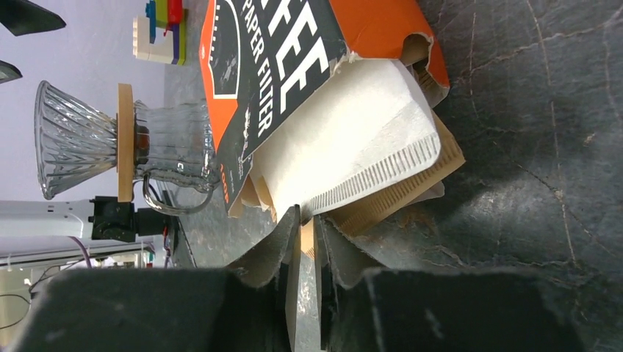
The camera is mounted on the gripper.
1. Between pixel (88, 149) and the white coffee filter at (345, 132), which is nearer the lens?
The white coffee filter at (345, 132).
2. Is it more than 50 millimetres from the camera to pixel (418, 27)?
Yes.
3. depth of pixel (462, 119)
Measure in millimetres. No need to be exact. Write numbers in words.
One hundred eighteen millimetres.
